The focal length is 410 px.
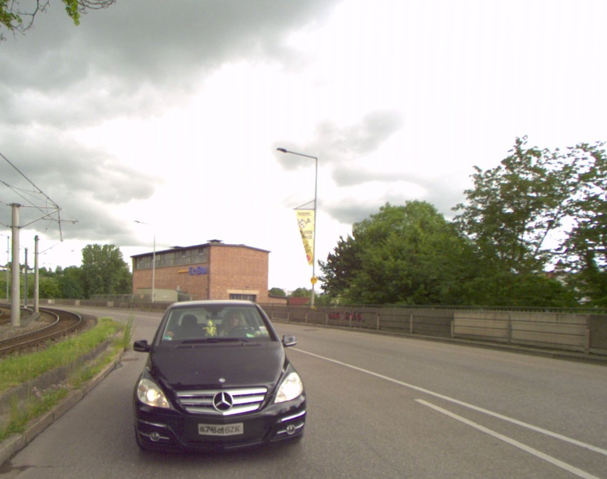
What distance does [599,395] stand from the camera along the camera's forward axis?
7.36 m

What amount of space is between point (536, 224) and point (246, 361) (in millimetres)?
20520

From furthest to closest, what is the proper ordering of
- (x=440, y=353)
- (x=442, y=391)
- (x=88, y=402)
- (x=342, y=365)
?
(x=440, y=353) → (x=342, y=365) → (x=442, y=391) → (x=88, y=402)

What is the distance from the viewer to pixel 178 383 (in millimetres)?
3779

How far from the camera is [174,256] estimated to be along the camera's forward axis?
6030cm

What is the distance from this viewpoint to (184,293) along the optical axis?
56267mm

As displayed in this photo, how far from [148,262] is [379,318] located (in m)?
56.0

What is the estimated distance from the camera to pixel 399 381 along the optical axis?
323 inches

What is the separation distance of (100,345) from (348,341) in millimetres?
8847

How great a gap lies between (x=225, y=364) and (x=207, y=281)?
51.4 meters

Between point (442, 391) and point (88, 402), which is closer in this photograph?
point (88, 402)

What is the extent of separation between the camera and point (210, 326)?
16.8 feet

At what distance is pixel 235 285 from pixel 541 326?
156ft

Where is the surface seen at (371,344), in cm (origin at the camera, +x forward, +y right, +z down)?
(1467, 222, 371)

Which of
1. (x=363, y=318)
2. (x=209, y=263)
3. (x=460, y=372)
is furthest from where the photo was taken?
(x=209, y=263)

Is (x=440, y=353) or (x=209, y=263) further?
(x=209, y=263)

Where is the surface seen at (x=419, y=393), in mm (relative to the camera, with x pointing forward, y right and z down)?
(7217, 1917, 2662)

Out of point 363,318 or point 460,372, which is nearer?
point 460,372

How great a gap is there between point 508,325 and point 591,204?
1131 centimetres

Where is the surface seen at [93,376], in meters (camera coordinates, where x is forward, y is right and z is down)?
(7.64, -4.36, 2.78)

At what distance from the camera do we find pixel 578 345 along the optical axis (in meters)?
10.5

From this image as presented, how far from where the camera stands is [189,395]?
3.40m

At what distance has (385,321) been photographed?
58.1 feet
